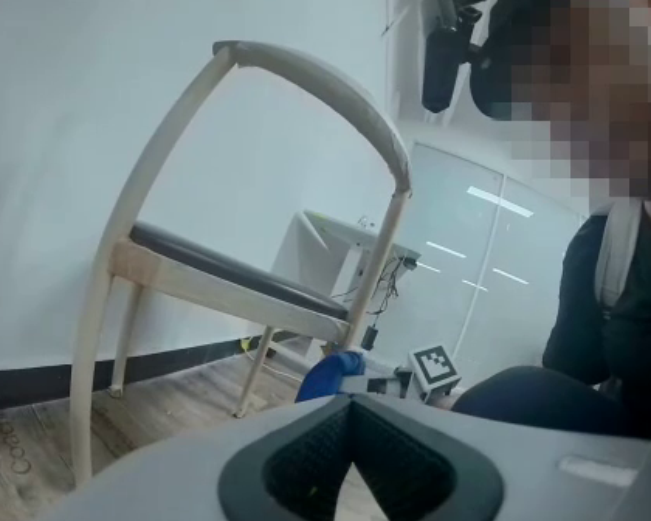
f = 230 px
For the log: distance between the whole chair at (237, 279) and pixel (146, 346)? Answer: Approximately 50.2 cm.
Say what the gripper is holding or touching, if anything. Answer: Nothing that can be seen.
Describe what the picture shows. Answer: A pale wooden chair with a dark seat stands on a wood-look floor by a white wall, with a person in dark clothing at the right, a white table with hanging cables behind, and part of a gripper in the foreground.
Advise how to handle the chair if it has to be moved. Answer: Grip it firmly by its wooden frame and move it slowly, keeping clear of the person nearby.
is the whole chair at (237, 279) closer than 10 cm to the camera
Return a boolean. Answer: false
